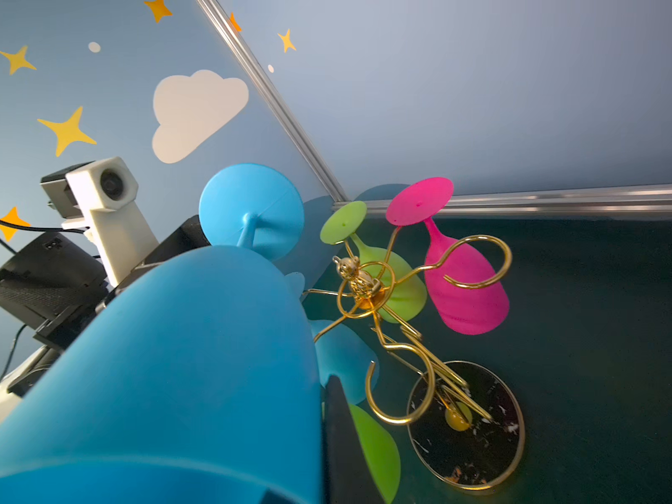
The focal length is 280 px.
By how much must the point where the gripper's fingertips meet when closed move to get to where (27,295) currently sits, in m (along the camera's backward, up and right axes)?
(-0.122, 0.009, -0.248)

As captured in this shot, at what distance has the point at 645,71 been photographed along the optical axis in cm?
36.0

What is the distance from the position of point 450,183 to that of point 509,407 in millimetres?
304

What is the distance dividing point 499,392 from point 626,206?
314 mm

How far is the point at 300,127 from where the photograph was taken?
0.851 meters

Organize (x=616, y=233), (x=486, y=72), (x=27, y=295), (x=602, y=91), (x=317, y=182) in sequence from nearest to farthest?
(x=27, y=295)
(x=602, y=91)
(x=486, y=72)
(x=616, y=233)
(x=317, y=182)

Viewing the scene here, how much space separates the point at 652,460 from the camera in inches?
13.29

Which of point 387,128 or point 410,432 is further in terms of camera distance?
point 387,128

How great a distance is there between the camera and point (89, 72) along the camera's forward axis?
22.13 inches

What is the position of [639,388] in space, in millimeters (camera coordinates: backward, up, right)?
(-375, -148, 352)

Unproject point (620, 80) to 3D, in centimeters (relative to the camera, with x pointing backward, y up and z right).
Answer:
(-37.9, 20.7, 36.5)

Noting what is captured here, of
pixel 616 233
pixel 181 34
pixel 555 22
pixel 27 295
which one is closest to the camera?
pixel 27 295

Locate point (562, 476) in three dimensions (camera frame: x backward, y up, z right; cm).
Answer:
(-36.4, -23.7, 25.4)

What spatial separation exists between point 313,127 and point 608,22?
0.618 meters

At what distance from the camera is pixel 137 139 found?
63.1 centimetres

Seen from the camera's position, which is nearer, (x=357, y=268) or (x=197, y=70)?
(x=357, y=268)

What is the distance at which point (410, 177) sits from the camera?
2.409 feet

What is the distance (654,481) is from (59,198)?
0.581m

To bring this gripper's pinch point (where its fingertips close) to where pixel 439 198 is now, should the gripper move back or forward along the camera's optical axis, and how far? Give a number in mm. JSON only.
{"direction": "forward", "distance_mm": 204}

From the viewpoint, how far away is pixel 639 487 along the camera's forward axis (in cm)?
33.1

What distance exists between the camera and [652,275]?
435 millimetres

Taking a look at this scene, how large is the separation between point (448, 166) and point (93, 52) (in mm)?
827

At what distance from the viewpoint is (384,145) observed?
0.708 metres

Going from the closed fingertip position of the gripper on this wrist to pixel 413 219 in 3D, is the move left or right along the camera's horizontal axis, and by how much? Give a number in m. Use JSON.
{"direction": "right", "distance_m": 0.089}

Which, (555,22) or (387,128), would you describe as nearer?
(555,22)

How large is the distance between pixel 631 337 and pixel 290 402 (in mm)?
522

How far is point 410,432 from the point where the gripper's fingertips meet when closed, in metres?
0.438
